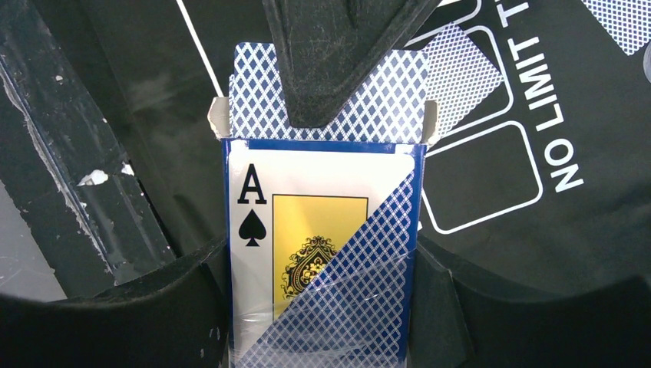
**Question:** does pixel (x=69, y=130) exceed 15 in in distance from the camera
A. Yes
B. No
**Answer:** B

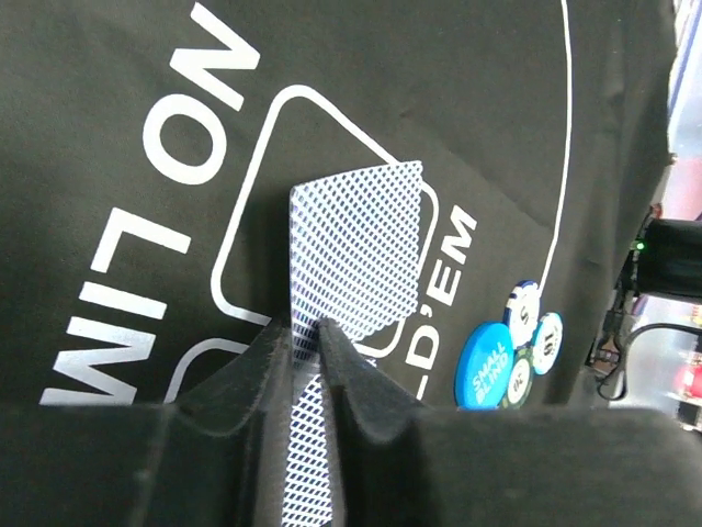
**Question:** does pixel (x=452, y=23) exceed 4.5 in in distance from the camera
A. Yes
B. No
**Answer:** A

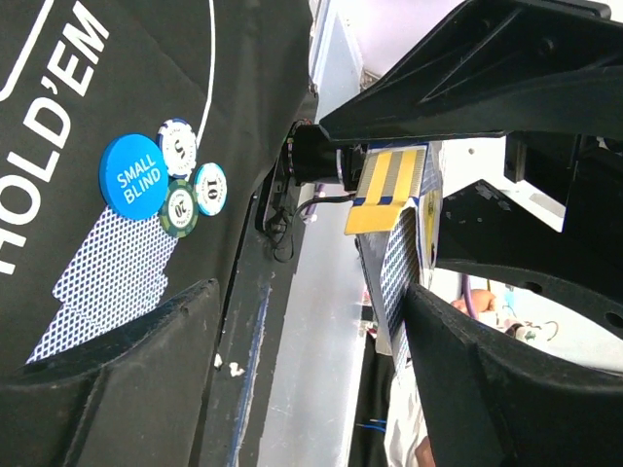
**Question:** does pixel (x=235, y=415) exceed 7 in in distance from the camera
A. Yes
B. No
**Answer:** A

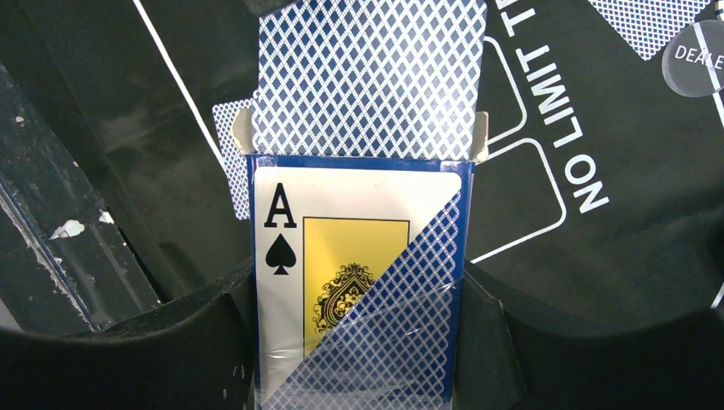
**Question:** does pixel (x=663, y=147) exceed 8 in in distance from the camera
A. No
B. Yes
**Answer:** B

